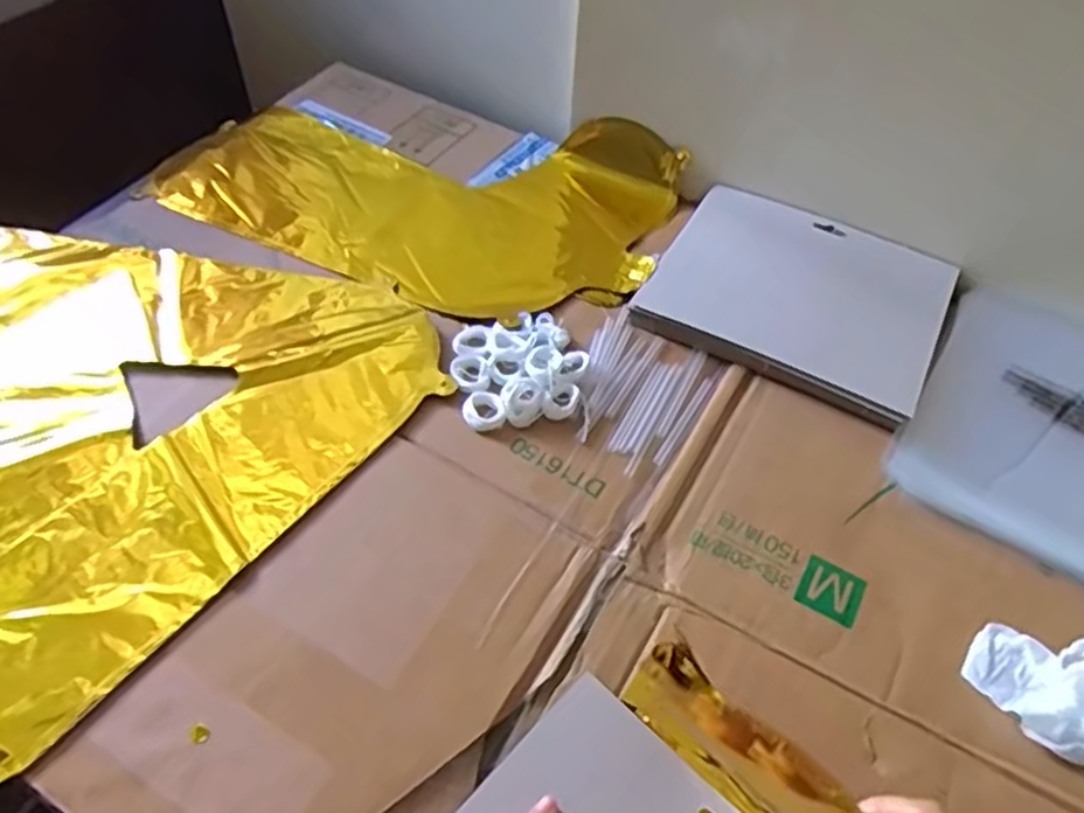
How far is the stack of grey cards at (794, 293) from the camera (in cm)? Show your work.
Edges: (661, 254), (932, 362)
Physical size ≈ 20.8 cm
Size in pixels = √((932 − 661)² + (362 − 254)²) = 292 px
Focal length ≈ 810 px
Distance from the camera = focal length × physical size / size in pixels = 810 × 20.8 / 292 = 57.7 cm
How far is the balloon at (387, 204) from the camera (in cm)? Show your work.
Edges: (147, 194), (675, 211)
Physical size ≈ 41.1 cm
Size in pixels = √((675 − 147)² + (211 − 194)²) = 528 px
Distance from the camera = focal length × physical size / size in pixels = 810 × 41.1 / 528 = 63.1 cm
